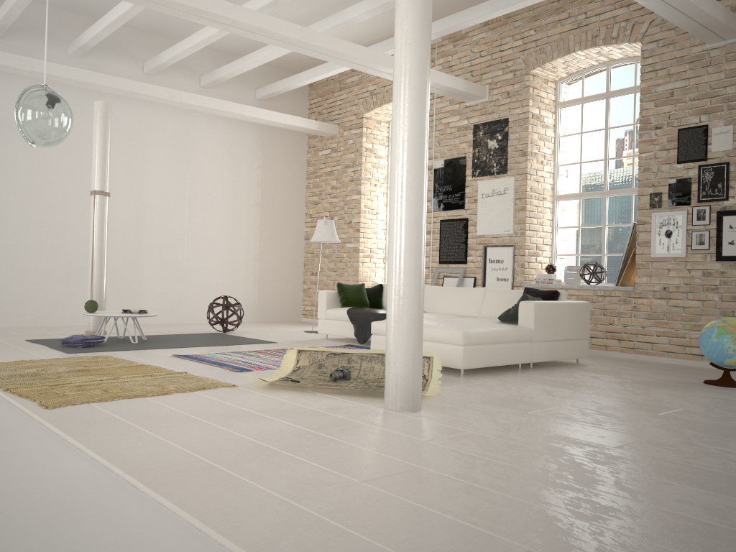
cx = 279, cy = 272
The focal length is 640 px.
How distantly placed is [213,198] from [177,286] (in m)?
1.68

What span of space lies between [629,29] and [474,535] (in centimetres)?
754

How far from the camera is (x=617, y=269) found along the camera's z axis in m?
8.35

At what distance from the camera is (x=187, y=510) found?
2274 mm

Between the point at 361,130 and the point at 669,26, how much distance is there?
5.02 meters

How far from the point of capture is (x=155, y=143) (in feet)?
34.8

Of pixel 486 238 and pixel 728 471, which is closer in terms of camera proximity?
pixel 728 471

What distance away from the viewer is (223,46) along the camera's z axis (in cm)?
1102

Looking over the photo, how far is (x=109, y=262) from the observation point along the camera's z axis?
33.3 ft

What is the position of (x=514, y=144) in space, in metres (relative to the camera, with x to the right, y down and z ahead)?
(3.24, -1.78, 8.85)

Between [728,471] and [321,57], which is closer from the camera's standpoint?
[728,471]

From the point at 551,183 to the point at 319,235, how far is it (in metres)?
3.34

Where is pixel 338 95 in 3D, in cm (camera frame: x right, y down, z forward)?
(108, -327, 1181)

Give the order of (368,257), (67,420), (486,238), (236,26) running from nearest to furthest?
(67,420) → (236,26) → (486,238) → (368,257)

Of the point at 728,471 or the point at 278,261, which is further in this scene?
the point at 278,261

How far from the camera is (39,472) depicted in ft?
8.93

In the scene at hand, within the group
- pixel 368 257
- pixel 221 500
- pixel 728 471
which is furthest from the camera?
pixel 368 257

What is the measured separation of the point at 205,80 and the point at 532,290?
21.7 feet

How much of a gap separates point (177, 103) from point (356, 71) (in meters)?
3.44

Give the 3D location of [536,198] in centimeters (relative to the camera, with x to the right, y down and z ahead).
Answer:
(353, -103, 881)

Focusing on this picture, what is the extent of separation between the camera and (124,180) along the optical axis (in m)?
10.3

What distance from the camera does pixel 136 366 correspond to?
568cm

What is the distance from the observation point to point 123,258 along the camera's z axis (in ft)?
33.7
